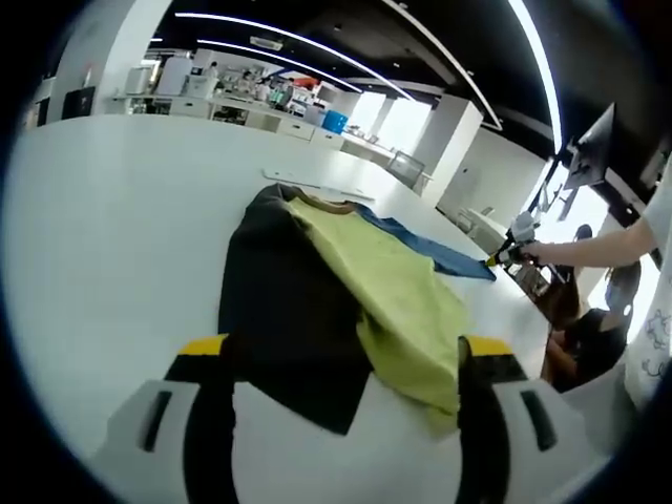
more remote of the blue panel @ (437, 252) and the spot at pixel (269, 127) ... spot at pixel (269, 127)
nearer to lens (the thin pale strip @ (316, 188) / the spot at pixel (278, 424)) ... spot at pixel (278, 424)
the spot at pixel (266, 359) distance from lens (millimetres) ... 136
